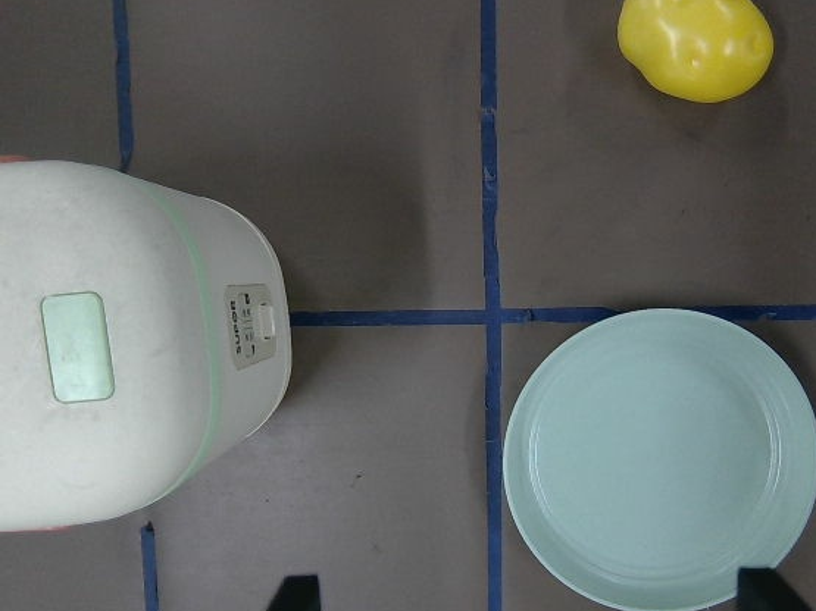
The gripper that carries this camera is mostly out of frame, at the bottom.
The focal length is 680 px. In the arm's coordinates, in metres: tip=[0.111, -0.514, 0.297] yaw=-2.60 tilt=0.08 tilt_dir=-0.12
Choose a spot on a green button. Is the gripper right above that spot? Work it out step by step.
Green button: at (74, 317)
Going straight down, the gripper lands at: (522, 410)
Error right in the image ≈ -0.184 m
Error up in the image ≈ 0.065 m
Image right, in the arm's axes = (cos(yaw), sin(yaw)) = (cos(-2.60), sin(-2.60)) = (-0.857, -0.516)
Image up, in the arm's axes = (-sin(yaw), cos(yaw)) = (0.516, -0.857)
Move = error right × image right + error up × image up = -0.184 × (-0.857, -0.516) + 0.065 × (0.516, -0.857) = (0.191, 0.039) m
Goal = tip + move = (0.111, -0.514) + (0.191, 0.039) = (0.302, -0.475) m
Distance to move = √(0.191² + 0.039²) = 0.195 m
Lined up (within 0.02 m)? 0.195 ≥ 0.02, so no
